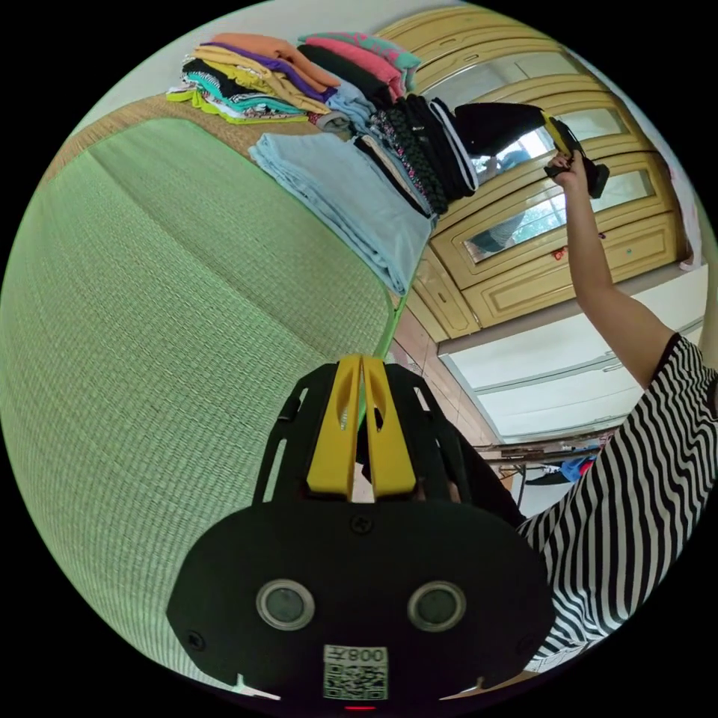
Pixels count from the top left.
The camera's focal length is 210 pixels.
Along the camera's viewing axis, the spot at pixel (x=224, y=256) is 24.3 centimetres out.
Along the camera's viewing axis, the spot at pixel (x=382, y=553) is 4.0 centimetres out.
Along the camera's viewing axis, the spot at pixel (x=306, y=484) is 6.4 centimetres out.
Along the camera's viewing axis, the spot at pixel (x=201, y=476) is 17.7 centimetres out.
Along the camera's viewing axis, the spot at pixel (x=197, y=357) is 20.5 centimetres out.
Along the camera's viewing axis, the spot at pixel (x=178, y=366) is 18.8 centimetres out.
